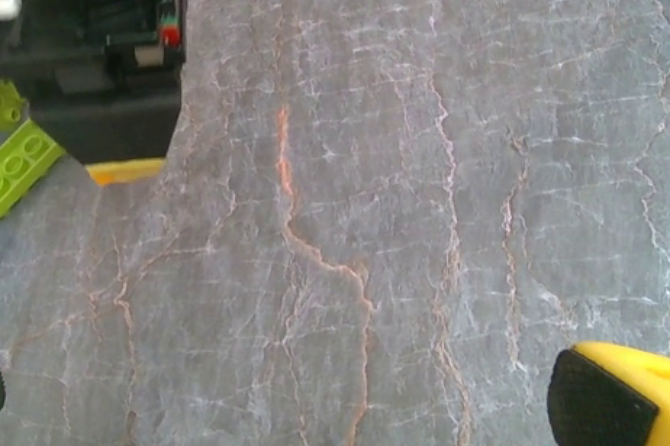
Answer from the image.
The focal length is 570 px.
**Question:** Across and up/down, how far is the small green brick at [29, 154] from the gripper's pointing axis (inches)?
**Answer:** Move 6 in left and 3 in down.

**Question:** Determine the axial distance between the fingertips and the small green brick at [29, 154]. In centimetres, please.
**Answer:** Something like 23 cm.

